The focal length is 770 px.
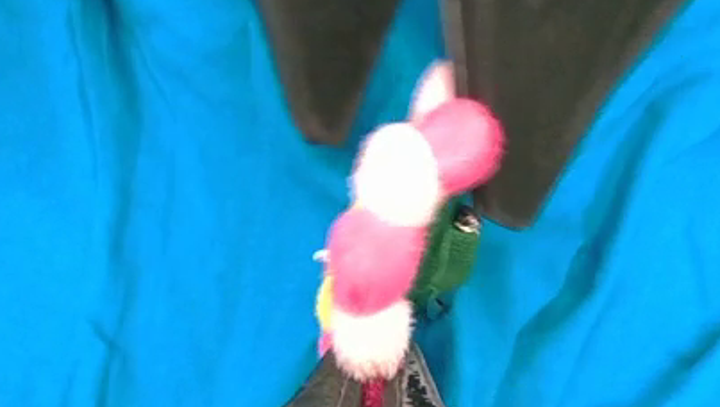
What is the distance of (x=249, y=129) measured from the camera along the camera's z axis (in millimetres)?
253

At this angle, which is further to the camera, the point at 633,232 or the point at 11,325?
the point at 633,232

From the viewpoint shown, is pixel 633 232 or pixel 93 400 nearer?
pixel 93 400

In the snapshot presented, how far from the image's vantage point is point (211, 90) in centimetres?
25.4

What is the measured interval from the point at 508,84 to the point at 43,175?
0.562 ft

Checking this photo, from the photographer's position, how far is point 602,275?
25.8 cm

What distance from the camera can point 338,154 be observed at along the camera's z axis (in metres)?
0.255

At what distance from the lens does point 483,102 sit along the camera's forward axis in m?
0.117

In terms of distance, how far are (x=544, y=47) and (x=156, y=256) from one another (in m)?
0.156

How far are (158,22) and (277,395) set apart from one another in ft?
0.410

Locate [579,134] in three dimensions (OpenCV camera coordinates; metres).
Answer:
(0.038, -0.012, 0.130)

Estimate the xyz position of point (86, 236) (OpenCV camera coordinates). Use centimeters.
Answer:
(-8.2, 1.0, 24.0)

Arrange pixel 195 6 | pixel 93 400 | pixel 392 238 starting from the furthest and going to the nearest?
pixel 195 6 > pixel 93 400 > pixel 392 238

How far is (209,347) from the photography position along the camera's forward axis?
23.8 centimetres

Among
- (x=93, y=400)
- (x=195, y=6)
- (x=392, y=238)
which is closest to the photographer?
(x=392, y=238)

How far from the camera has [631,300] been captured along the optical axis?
0.855ft

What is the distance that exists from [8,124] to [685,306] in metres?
0.230

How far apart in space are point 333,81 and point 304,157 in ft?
0.281

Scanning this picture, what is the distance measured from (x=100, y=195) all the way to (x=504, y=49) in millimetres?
163

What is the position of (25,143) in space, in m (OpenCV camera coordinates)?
(-0.101, -0.018, 0.243)

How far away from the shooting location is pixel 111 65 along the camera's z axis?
252 mm

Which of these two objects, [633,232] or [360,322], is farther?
[633,232]

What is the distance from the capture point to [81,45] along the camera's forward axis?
249 mm
